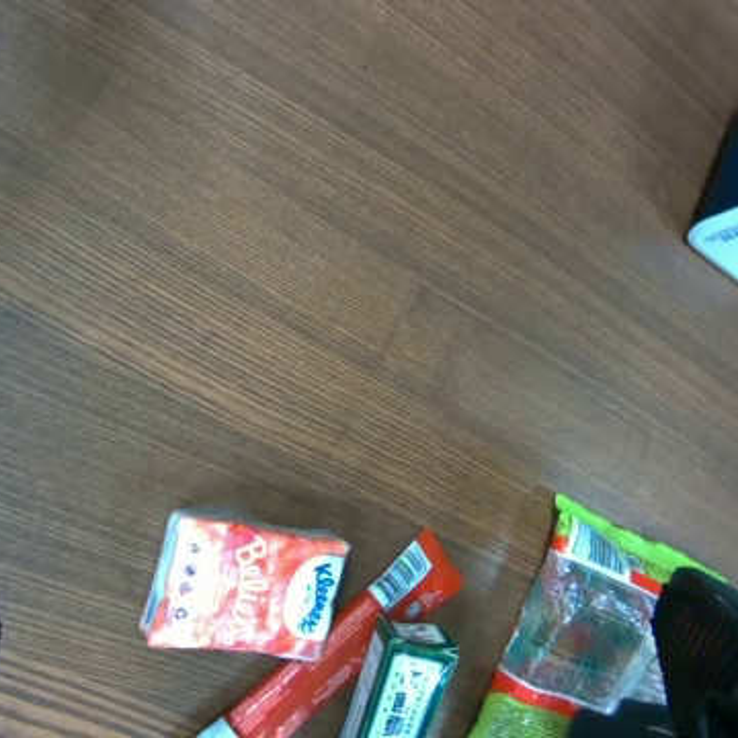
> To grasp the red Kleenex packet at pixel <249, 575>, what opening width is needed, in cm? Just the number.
5.0
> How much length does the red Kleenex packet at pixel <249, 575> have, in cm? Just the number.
7.2
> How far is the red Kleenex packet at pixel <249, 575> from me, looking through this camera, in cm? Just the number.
26.0
